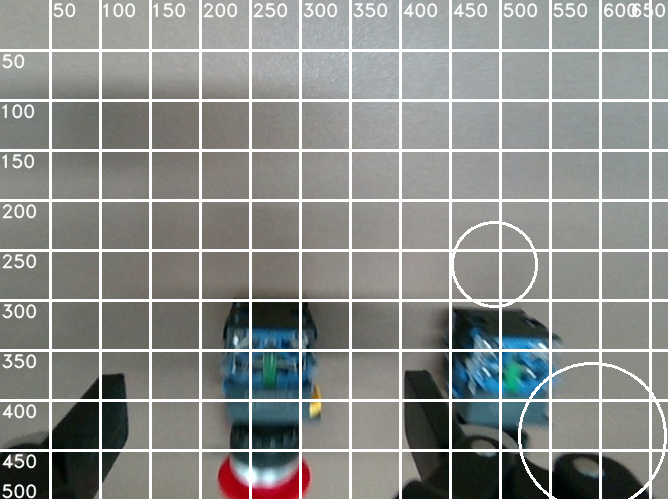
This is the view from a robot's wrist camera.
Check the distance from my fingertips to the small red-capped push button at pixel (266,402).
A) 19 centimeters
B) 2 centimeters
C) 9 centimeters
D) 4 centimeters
B
